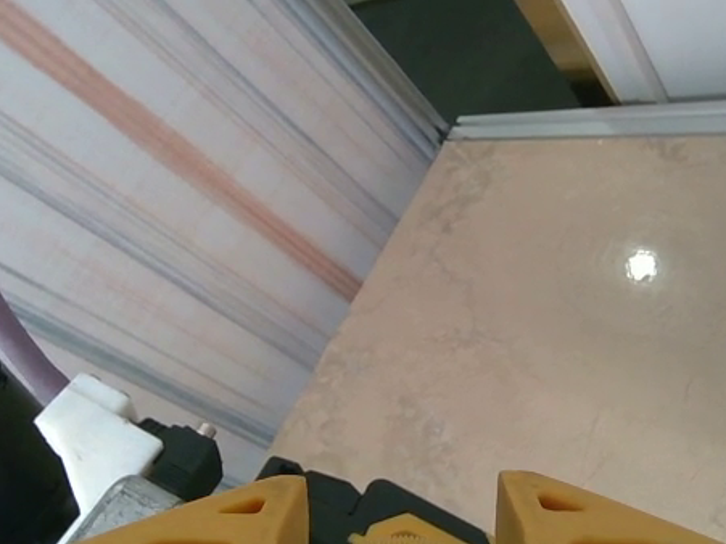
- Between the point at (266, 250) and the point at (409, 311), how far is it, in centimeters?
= 20
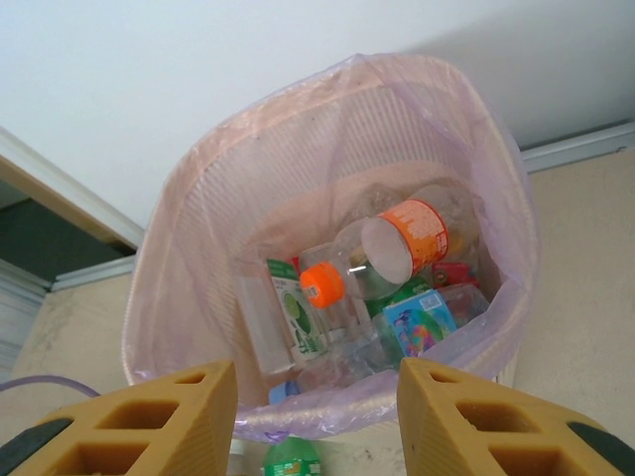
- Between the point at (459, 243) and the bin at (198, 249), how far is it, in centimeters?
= 22
